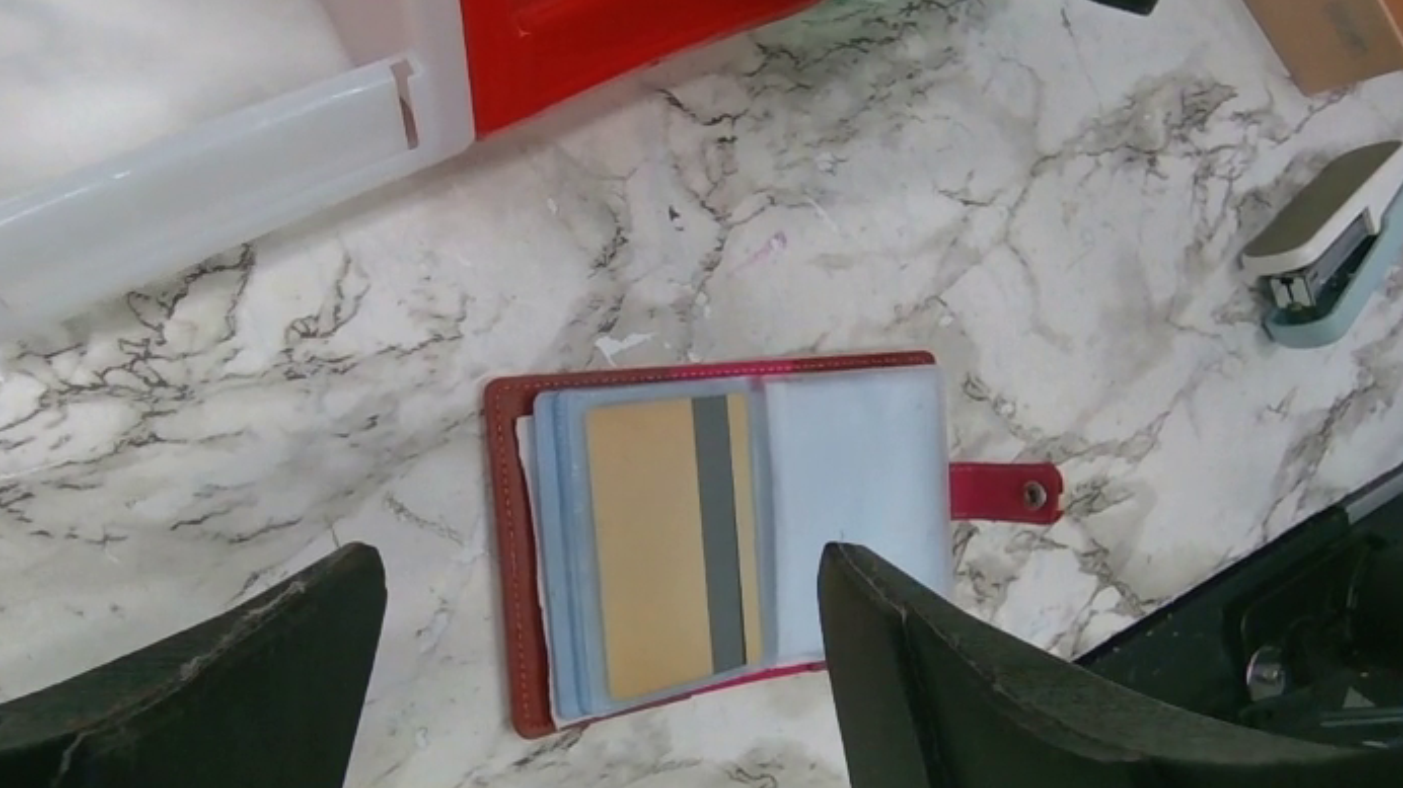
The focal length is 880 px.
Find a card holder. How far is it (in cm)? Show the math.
Location: (712, 533)
Edges: (764, 360), (791, 671)
Apparent size = sqrt((791 - 764)^2 + (671 - 360)^2) = 312 px
True size ≈ 10.1 cm
Distance from the camera = focal length * true size / apparent size = 880 * 10.1 / 312 = 28.5 cm
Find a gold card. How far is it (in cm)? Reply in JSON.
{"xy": [661, 543], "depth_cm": 26.0}
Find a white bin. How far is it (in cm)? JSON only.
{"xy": [144, 159], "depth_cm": 16.6}
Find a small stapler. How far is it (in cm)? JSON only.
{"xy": [1331, 240], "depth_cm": 37.4}
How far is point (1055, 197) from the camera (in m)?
0.34
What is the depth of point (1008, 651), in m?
0.10
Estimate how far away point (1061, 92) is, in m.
0.34
